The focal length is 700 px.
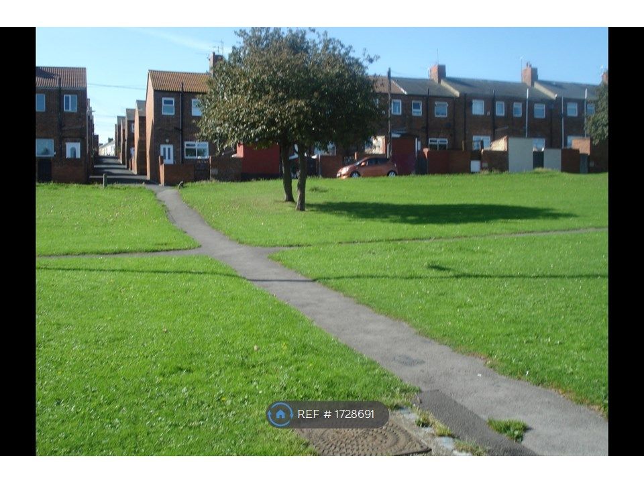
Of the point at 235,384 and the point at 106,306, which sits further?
the point at 106,306

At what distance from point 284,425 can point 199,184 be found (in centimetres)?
2914

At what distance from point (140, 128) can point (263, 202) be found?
29.7 ft

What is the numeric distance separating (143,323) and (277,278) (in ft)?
17.5

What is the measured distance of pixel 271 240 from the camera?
58.5 feet

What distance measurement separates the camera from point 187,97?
23031 millimetres

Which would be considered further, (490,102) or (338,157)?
(338,157)

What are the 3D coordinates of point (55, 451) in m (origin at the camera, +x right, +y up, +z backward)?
(-1.76, -1.39, -4.61)

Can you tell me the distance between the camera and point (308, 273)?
41.3ft

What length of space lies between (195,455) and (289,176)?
22.8m

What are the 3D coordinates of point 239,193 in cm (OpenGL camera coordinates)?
(-348, 203, -2956)

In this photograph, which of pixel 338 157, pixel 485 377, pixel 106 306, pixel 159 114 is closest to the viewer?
pixel 485 377

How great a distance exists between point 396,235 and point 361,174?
22184 mm

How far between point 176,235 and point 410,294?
1039 cm

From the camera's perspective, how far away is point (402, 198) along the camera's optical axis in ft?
96.1

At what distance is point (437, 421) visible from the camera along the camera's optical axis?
509cm

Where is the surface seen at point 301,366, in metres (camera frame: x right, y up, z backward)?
(-0.17, -1.01, -5.65)

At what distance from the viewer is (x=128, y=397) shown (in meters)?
5.21

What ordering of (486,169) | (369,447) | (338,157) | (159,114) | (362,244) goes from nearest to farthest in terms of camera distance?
(369,447) → (362,244) → (159,114) → (486,169) → (338,157)

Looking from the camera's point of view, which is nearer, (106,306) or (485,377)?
(485,377)

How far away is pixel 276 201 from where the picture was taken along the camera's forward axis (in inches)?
1072

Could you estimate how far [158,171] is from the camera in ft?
92.8

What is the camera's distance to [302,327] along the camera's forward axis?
7.16 m
